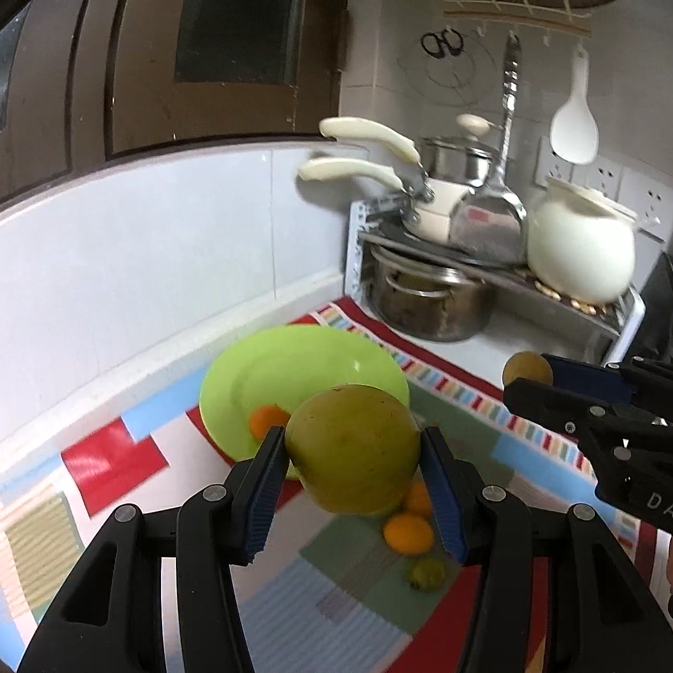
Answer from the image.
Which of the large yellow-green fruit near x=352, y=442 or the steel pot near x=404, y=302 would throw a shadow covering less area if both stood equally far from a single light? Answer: the large yellow-green fruit
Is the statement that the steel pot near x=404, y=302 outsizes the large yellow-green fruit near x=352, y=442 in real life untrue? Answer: no
